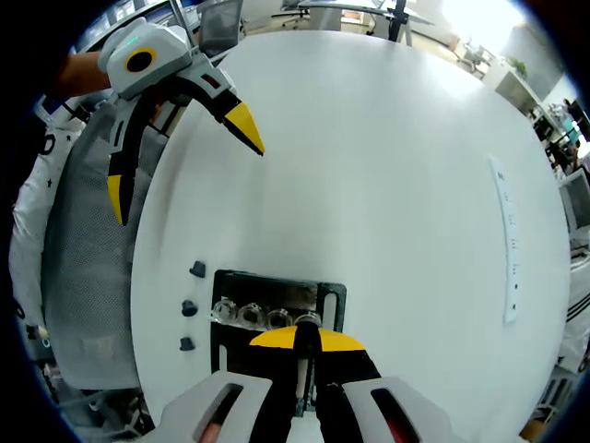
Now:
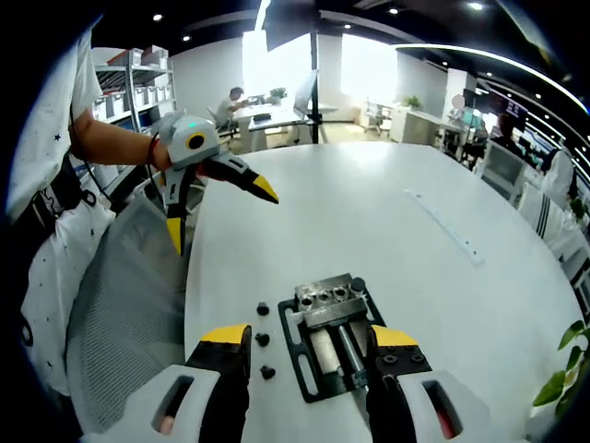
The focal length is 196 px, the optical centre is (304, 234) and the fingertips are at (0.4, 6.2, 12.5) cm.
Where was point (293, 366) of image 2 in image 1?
[211, 352]
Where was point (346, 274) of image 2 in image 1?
[312, 287]
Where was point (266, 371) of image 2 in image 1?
[186, 344]
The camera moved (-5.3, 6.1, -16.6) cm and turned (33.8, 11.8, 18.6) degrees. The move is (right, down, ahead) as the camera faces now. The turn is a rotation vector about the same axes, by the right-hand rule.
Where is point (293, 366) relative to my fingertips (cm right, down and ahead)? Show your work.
Same point in image 1: (211, 352)
Lens distortion: too large to triangulate
Depth ≈ 20.9 cm
Right of the camera ≈ -1.4 cm
Down from the camera ≈ 16.8 cm
From the fingertips = (right, down, depth) - fingertips = (-1.4, 16.8, 20.9) - (0.4, 6.2, 12.5) = (-1.8, 10.6, 8.4) cm
Would the fingertips close on that exact spot? no
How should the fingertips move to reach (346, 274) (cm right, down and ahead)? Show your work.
Same point in image 1: (312, 287)
Lens distortion: small
Corrected for the turn = (312, 287) rotated by (-33.8, -11.8, -18.6) degrees = (315, 456)
Parallax in y = 456 - 274 = 182 px
Pixels from centre = 456 - 234 = 222 px
Depth = (focal length · move down - pixels from centre · move ahead) / parallax = (196 · 6.1 - 222 · (-16.6)) / 182 = (1195.6 - (-3685.2)) / 182 = 4880.8 / 182 = 26.8 cm
Right of the camera ≈ 5.9 cm
Down from the camera ≈ 5.6 cm
From the fingertips = (right, down, depth) - fingertips = (5.9, 5.6, 26.8) - (0.4, 6.2, 12.5) = (5.5, -0.6, 14.3) cm
Would the fingertips close on that exact spot? no
